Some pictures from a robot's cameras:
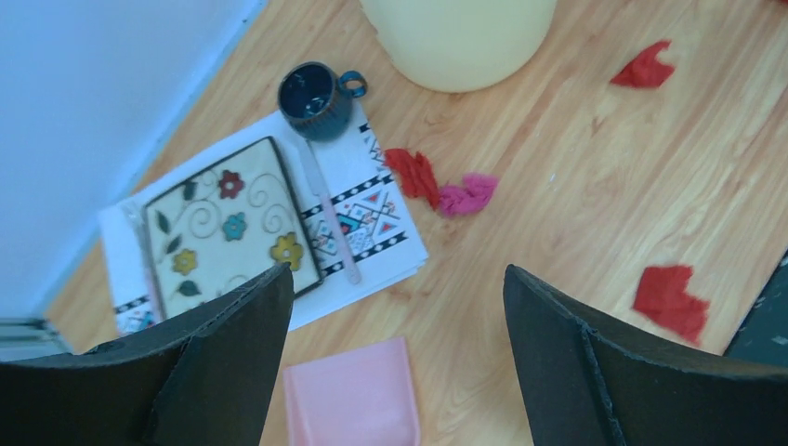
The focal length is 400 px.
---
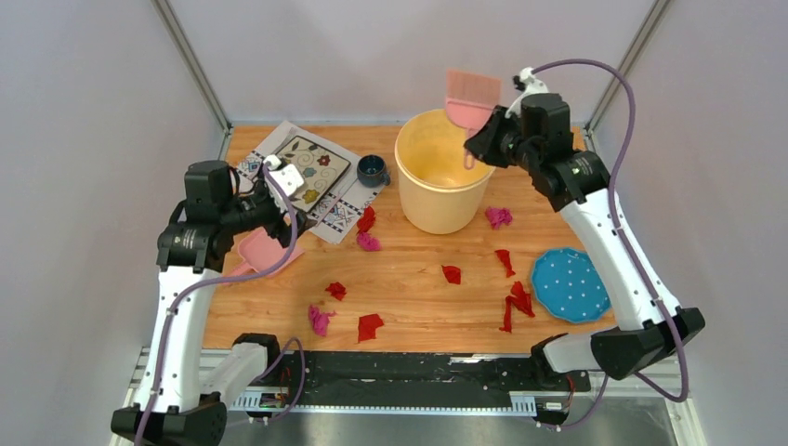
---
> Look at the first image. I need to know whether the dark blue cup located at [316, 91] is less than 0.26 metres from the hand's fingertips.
Nope
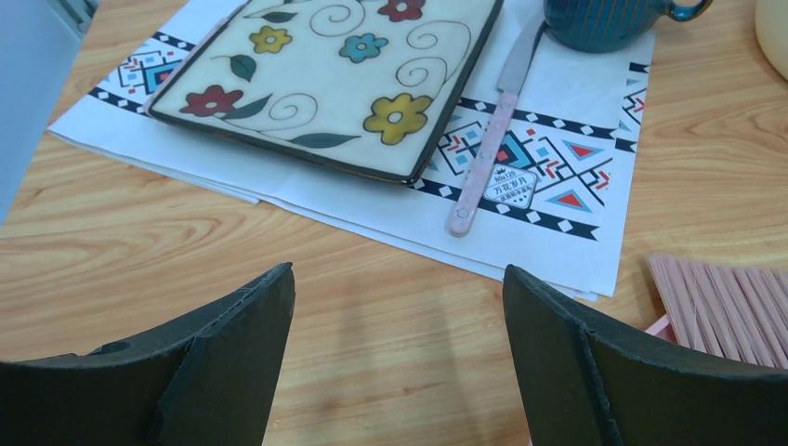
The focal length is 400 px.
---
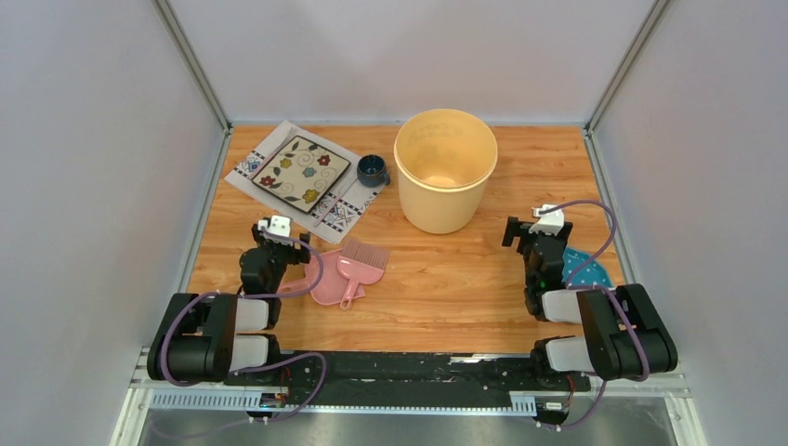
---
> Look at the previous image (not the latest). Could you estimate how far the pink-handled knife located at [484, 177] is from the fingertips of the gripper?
0.118 metres
